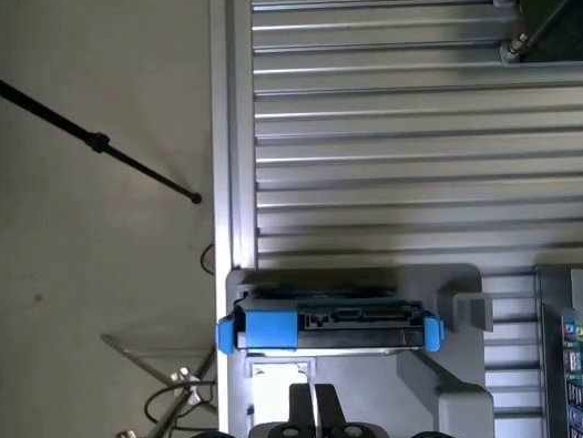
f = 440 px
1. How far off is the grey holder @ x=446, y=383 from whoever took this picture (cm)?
24.4
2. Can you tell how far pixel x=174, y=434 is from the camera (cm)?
118.1
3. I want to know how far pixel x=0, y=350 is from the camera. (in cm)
120.3
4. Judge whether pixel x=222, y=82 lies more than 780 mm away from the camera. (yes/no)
No.
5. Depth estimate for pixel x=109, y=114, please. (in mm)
1253
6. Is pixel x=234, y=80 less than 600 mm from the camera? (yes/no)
Yes.
